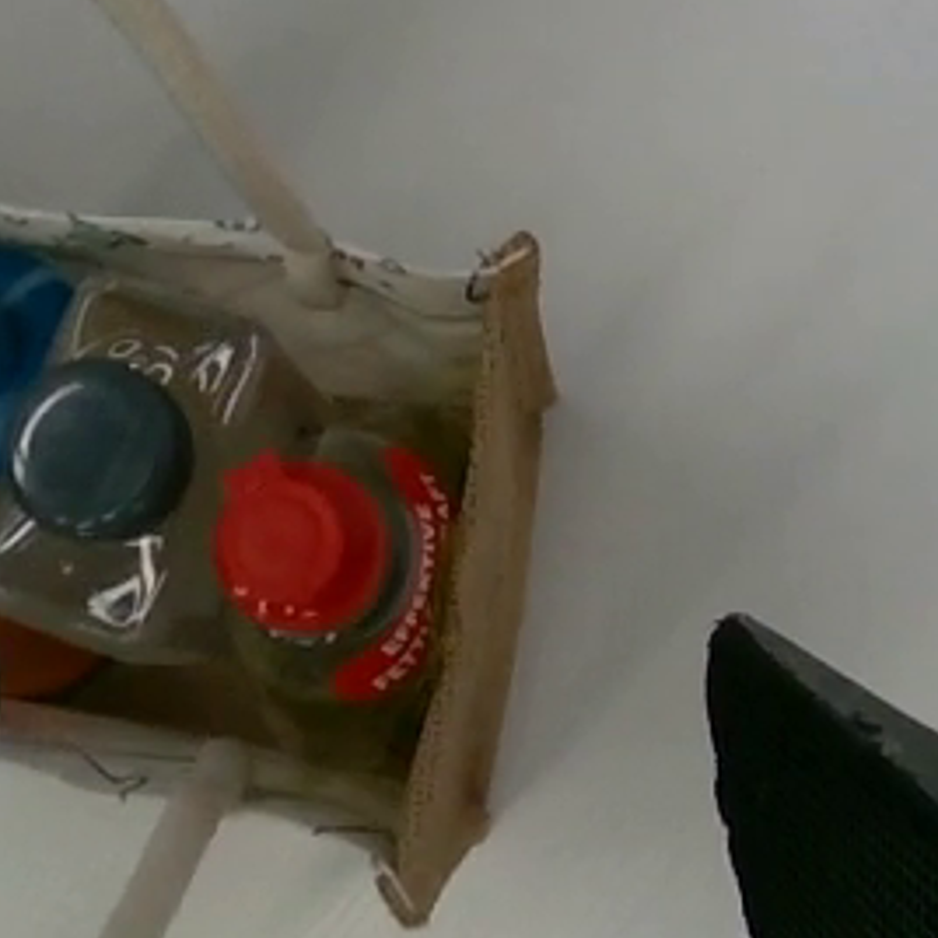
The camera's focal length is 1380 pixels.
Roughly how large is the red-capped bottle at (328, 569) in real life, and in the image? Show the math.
Physical size ≈ 5.4 cm
Edge pixels: (313, 706), (345, 431)
Size in pixels = sqrt((345 - 313)^2 + (706 - 431)^2) = 277 px
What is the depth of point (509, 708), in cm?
41.5
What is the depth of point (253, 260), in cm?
29.1
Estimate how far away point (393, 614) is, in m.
0.251
